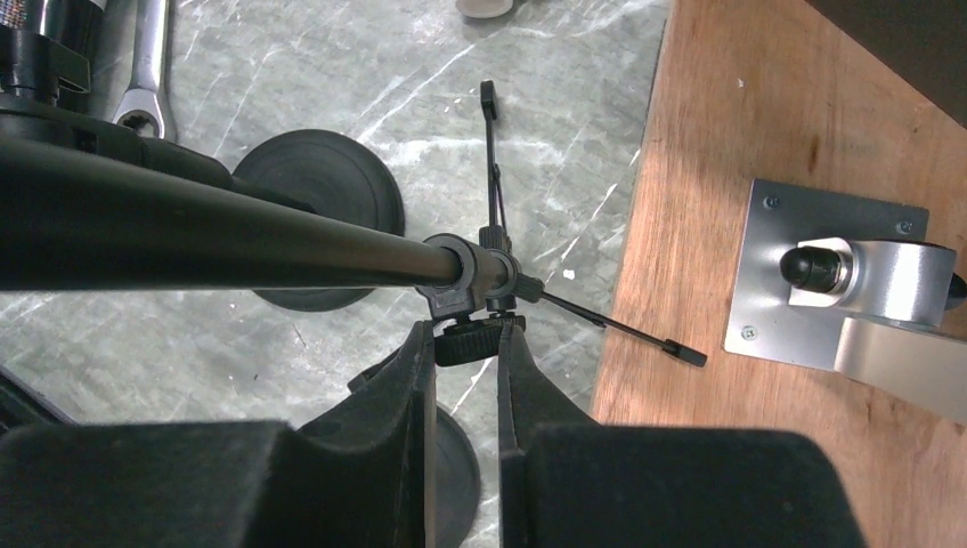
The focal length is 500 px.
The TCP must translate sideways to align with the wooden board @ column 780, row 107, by 17 cm right.
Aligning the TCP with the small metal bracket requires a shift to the right.
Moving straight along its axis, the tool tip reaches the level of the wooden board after 17 cm.
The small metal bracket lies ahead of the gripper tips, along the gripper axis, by 7 cm.
